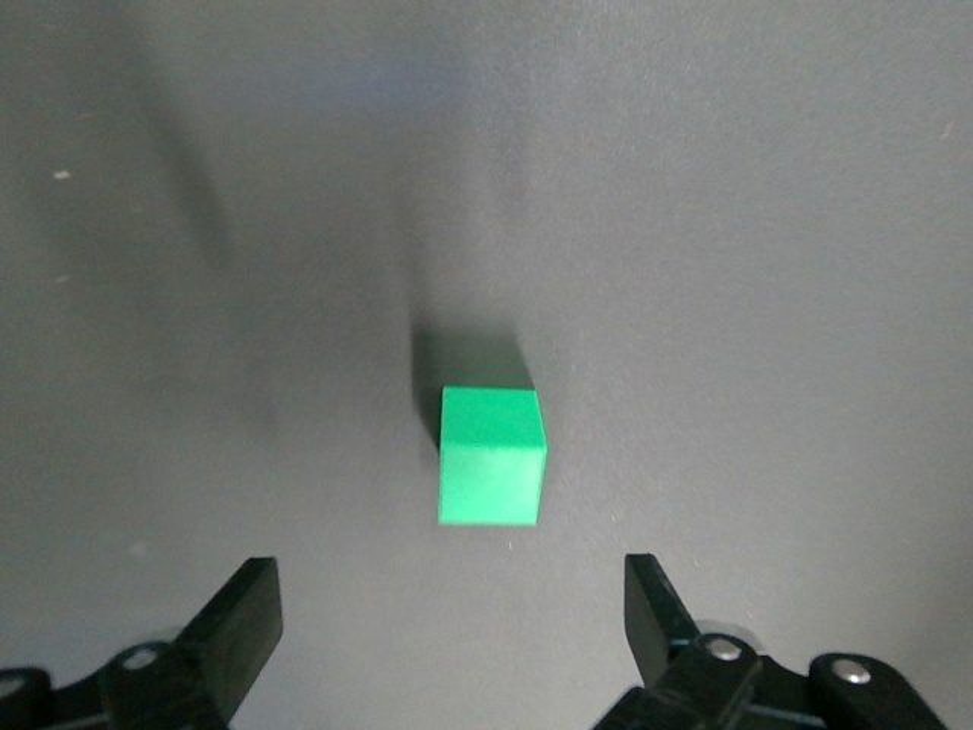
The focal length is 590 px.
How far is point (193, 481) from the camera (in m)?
0.231
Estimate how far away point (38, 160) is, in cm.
16.6
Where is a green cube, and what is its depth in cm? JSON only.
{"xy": [491, 437], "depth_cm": 19.2}
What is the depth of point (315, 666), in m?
0.299
